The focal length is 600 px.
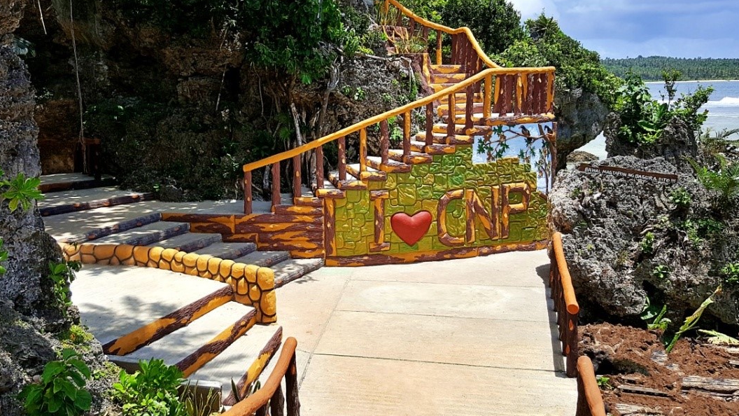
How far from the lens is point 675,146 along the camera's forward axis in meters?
8.19

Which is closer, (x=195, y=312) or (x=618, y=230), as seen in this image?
(x=195, y=312)

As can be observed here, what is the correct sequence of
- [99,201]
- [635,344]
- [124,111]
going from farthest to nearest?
[124,111], [99,201], [635,344]

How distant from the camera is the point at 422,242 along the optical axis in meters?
7.69

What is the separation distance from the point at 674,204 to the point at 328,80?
459 centimetres

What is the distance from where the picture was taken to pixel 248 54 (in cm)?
808

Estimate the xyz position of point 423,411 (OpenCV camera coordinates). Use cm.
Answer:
(35, 136, 407)

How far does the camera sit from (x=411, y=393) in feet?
14.1

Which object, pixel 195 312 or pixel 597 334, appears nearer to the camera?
pixel 195 312

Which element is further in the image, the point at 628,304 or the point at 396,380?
the point at 628,304

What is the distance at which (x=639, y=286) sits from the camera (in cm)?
620

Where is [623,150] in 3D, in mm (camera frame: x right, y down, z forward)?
(3499, -799, 8456)

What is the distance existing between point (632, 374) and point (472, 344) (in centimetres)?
142

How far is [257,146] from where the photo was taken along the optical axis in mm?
8679

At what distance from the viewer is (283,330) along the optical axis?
5344 millimetres

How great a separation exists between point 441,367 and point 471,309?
1.36 m

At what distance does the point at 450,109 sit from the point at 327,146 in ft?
7.40

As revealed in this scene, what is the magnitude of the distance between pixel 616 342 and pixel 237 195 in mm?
5216

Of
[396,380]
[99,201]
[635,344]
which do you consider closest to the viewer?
[396,380]

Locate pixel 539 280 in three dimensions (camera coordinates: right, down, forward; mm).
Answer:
(1903, 813, 6886)

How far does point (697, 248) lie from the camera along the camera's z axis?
6160mm

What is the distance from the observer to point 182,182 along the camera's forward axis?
27.8ft

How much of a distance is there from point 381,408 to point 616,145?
235 inches
